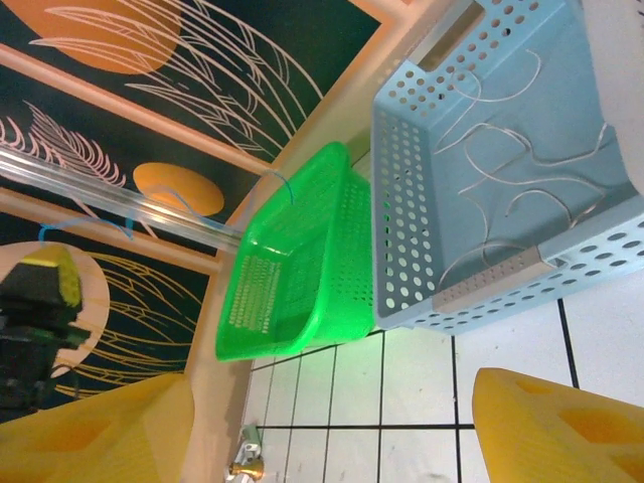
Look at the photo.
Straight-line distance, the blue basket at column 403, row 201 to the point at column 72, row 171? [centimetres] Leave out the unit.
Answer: 68.2
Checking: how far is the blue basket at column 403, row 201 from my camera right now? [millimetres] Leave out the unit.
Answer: 401
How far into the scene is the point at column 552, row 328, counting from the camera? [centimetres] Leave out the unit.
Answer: 27.6
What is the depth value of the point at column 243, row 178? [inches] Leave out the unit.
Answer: 28.8
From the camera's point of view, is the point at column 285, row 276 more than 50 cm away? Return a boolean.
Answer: True
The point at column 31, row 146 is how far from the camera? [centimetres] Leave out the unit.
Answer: 71.4
